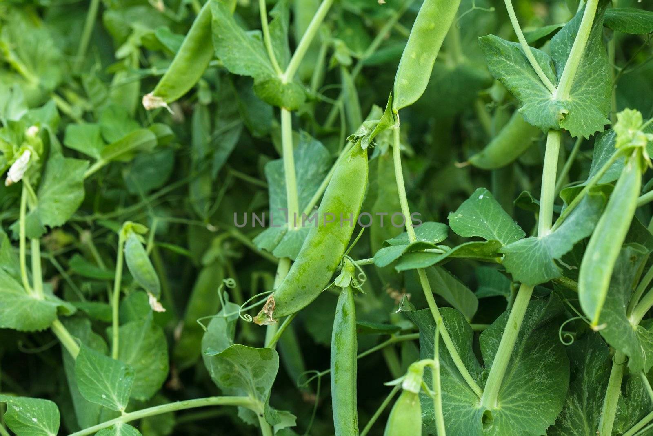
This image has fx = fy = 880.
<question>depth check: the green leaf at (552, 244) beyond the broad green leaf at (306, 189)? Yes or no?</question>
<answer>No.</answer>
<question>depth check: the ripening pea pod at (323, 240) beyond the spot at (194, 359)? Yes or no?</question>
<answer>No.</answer>
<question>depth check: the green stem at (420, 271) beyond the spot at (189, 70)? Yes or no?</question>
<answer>No.</answer>
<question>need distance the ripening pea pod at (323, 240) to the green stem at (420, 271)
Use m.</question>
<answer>0.039 metres.</answer>
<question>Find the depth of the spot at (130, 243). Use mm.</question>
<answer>410 millimetres.</answer>
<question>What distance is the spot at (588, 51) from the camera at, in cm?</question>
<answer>34.6 centimetres.</answer>
